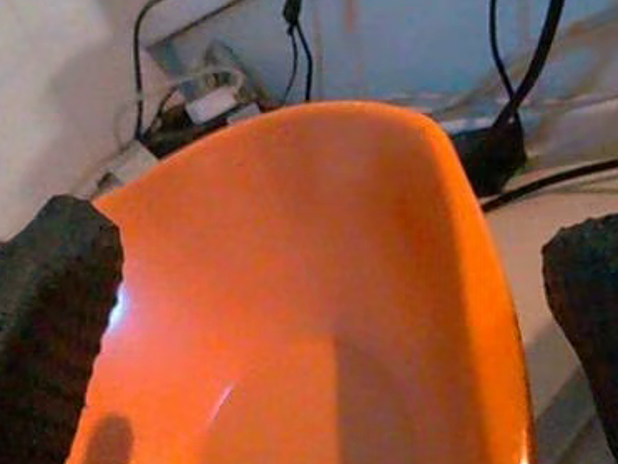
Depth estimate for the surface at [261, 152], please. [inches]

Approximately 8.6 inches.

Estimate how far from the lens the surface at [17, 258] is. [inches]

Approximately 3.1 inches.

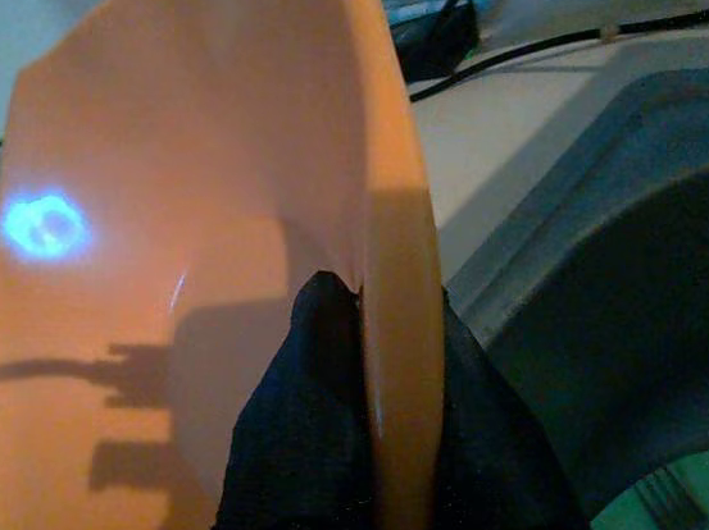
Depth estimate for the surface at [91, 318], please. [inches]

Approximately 7.6 inches.

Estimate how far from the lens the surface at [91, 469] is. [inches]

Approximately 6.6 inches.

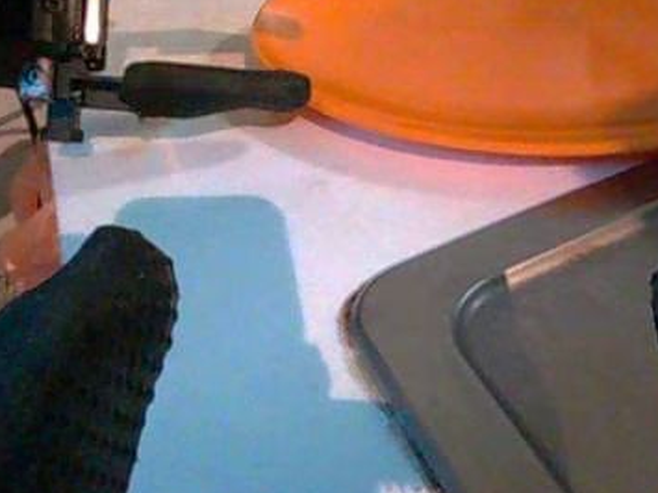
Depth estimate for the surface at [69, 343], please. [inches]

Approximately 2.9 inches.

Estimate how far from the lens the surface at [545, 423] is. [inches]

Approximately 6.1 inches.

